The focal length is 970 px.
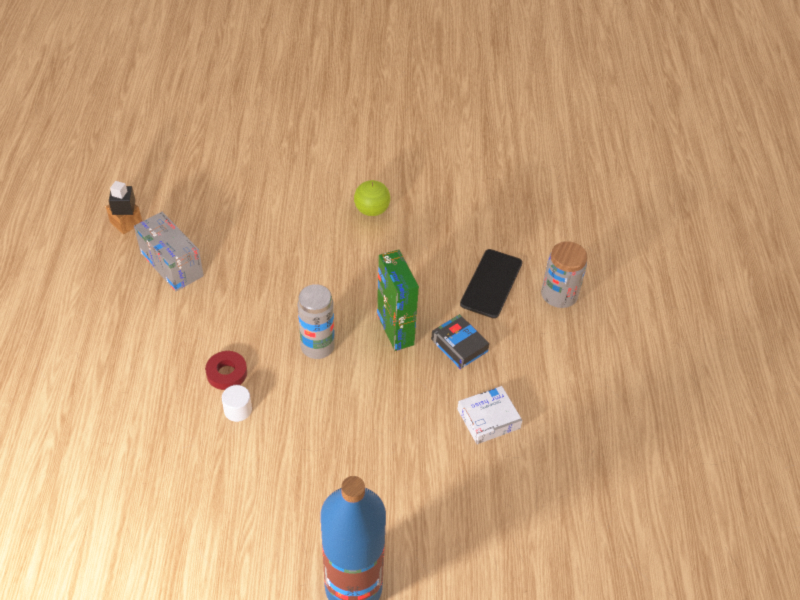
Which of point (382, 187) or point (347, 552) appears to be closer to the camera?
point (347, 552)

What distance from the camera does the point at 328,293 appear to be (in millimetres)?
1650

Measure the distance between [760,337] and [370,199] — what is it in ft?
2.588

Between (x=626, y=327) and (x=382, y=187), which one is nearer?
(x=626, y=327)

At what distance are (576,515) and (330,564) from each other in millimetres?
441

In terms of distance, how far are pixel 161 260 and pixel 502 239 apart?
66.7 cm

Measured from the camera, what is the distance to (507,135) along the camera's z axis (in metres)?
2.147

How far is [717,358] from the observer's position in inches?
69.79

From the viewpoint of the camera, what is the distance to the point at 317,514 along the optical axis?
1.546 m

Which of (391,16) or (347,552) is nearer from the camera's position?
(347,552)

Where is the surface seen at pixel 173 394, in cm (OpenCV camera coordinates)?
(-39.4, 16.4, 168.2)

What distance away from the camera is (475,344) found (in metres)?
1.739

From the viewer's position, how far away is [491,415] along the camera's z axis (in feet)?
5.395

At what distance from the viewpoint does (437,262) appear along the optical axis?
1.899 metres

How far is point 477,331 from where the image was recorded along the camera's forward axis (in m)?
1.758

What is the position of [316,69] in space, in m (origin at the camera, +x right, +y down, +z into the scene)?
(-0.196, -0.541, 2.273)

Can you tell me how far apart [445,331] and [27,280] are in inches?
31.42

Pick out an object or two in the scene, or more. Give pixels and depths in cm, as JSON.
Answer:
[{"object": "cylinder", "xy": [236, 403], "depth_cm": 162.4}, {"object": "box", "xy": [489, 415], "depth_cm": 164.4}]
